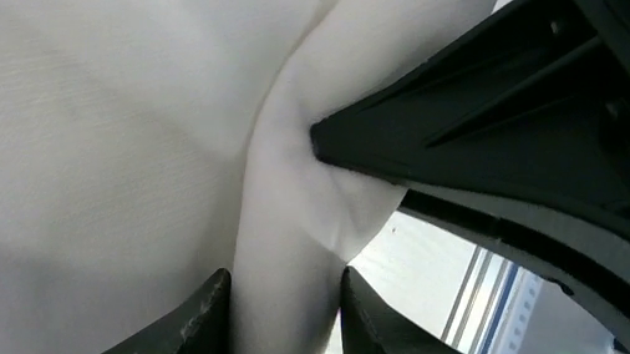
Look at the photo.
- If we only count the gripper's forward direction, how far is the white napkin at pixel x=67, y=97 from the fingertips? Reply in plain English.
- 1.1 cm from the fingertips.
- Which way is the white napkin at pixel x=67, y=97 from the fingertips, left or right, and how far? Reply in plain English.
- I'd say 4.9 cm to the left.
